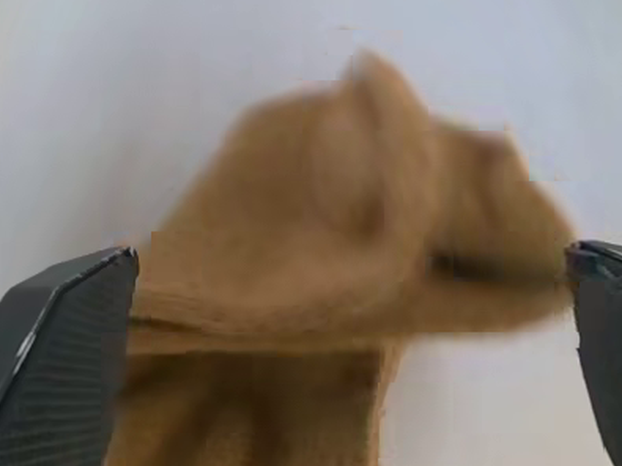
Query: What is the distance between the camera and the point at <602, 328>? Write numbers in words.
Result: nine centimetres
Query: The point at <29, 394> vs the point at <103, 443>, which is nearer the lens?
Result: the point at <29, 394>
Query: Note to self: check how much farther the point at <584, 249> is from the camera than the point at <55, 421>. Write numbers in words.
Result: three centimetres
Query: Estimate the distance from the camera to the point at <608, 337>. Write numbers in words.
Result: nine centimetres
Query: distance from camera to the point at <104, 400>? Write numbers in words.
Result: nine centimetres
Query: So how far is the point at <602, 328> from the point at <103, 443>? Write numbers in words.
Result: seven centimetres
